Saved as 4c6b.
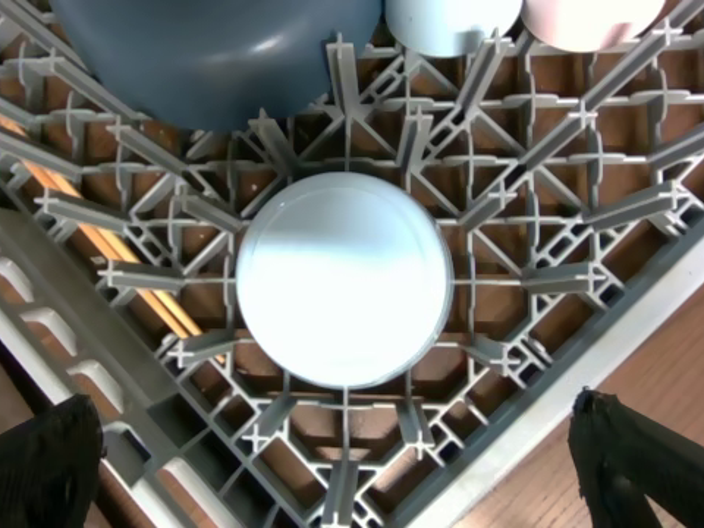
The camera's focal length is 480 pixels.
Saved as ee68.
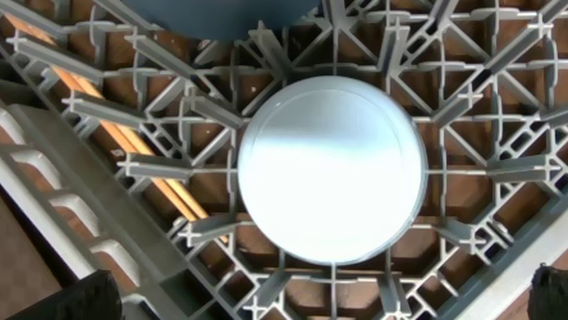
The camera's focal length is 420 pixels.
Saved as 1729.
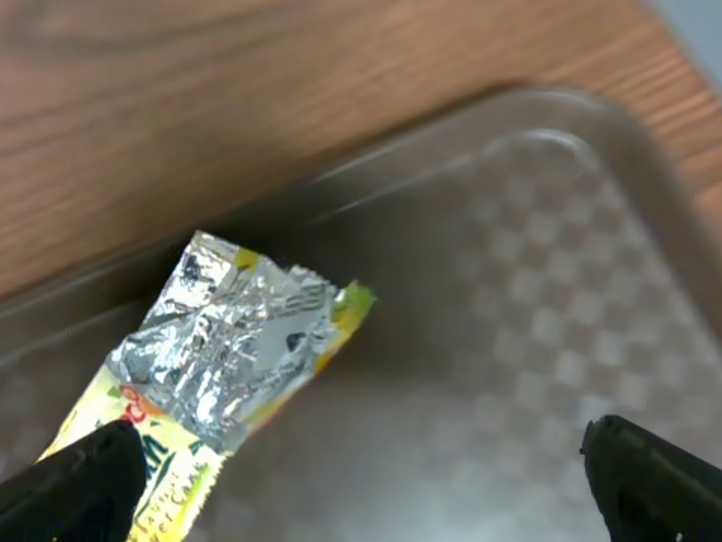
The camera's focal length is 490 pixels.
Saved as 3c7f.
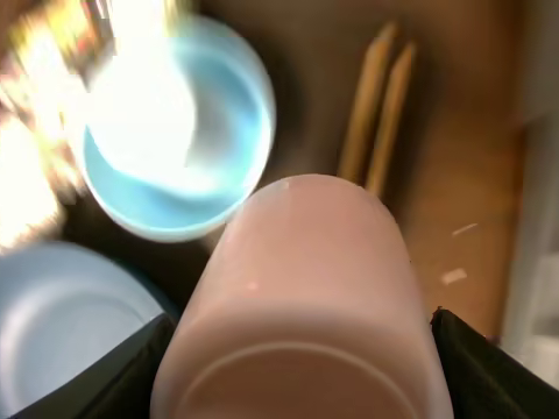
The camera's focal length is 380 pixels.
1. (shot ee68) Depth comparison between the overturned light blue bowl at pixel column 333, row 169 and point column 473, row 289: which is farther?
I think point column 473, row 289.
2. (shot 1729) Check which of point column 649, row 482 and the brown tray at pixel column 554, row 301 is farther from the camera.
The brown tray at pixel column 554, row 301 sits farther back.
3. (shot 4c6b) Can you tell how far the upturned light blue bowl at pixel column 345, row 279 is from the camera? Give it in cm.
It's roughly 21.9cm from the lens.
